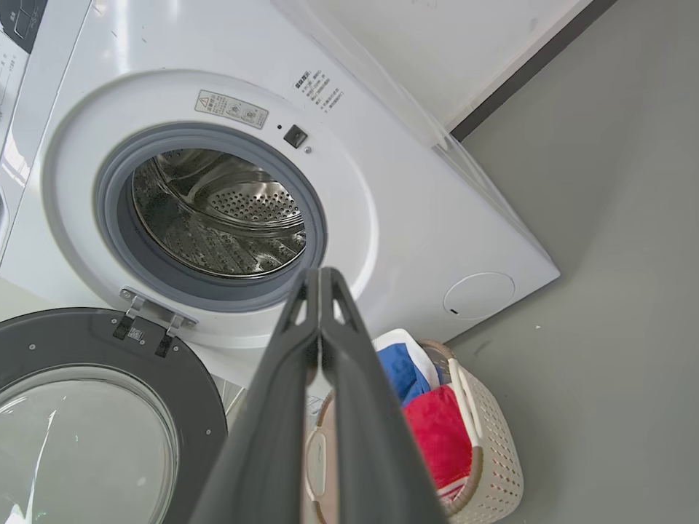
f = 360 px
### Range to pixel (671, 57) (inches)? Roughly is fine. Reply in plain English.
Pixel (671, 57) has a depth from the camera of 26 in.

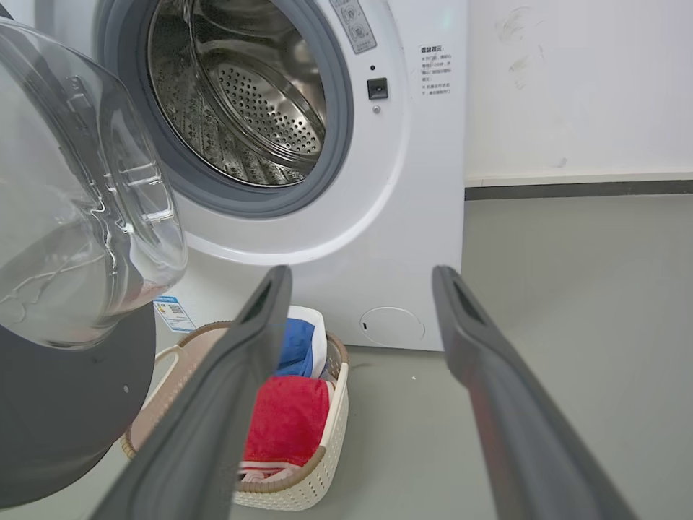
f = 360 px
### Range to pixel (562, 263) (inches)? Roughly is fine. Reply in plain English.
Pixel (562, 263) has a depth from the camera of 31 in.

